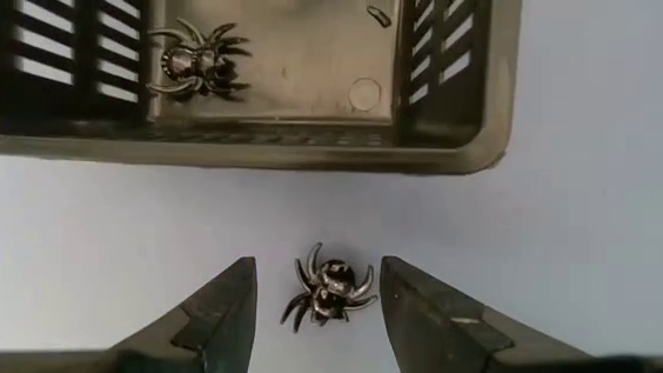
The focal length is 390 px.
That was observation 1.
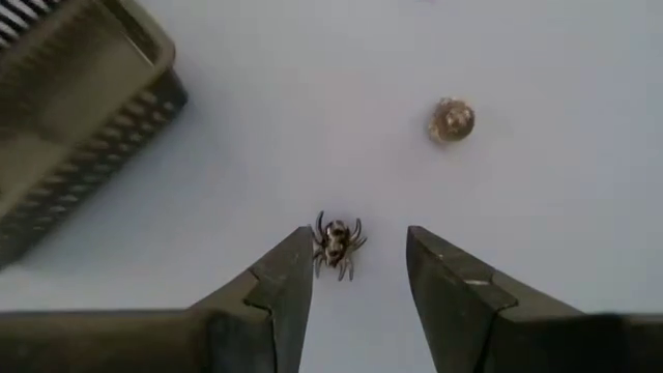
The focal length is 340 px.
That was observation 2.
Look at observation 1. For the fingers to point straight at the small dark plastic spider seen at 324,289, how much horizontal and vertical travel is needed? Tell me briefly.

Approximately 3mm right and 13mm down.

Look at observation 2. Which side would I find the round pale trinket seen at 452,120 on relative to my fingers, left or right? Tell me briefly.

Right, judging by the image.

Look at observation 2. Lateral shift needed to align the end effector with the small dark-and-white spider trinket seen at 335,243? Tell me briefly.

Probably 7mm left.

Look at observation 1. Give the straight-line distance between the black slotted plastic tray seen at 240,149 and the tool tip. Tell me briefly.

My estimate: 49mm.

